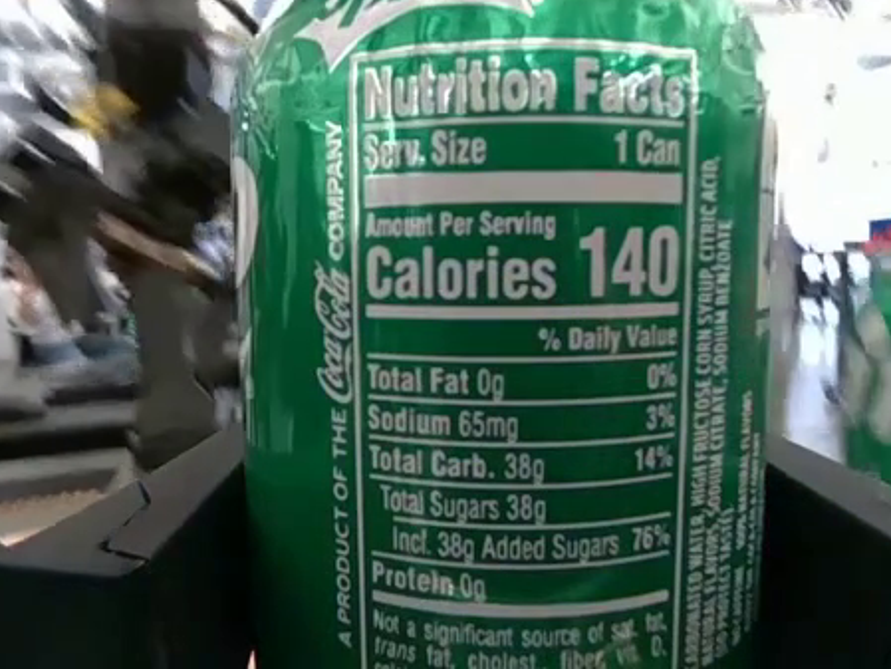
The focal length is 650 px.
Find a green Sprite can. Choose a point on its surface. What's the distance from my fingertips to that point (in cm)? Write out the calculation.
Where the fingertips would meet: at (492, 424), depth ≈ 10.9 cm
Green Sprite can: at (505, 155), depth ≈ 5.9 cm
Forward = object depth - fingertip depth = 5.9 - 10.9 = -5.0 cm
Right of the fingertips ≈ -0.4 cm
Down from the fingertips ≈ -3.3 cm
Total distance = √(forward² + right² + down²) = √((-5.0)² + (-0.4)² + (-3.3)²) = 6.0 cm
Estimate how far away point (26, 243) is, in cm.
32.6
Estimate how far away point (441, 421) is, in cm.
6.1
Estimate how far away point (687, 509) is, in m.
0.07
